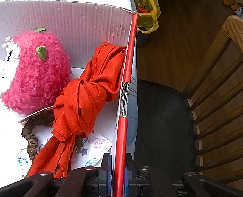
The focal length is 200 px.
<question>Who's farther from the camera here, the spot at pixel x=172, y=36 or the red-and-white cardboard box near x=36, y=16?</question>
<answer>the spot at pixel x=172, y=36</answer>
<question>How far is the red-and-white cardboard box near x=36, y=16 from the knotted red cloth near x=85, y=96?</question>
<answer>roughly 11.0cm</answer>
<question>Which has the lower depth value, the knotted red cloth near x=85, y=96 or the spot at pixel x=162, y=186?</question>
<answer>the spot at pixel x=162, y=186</answer>
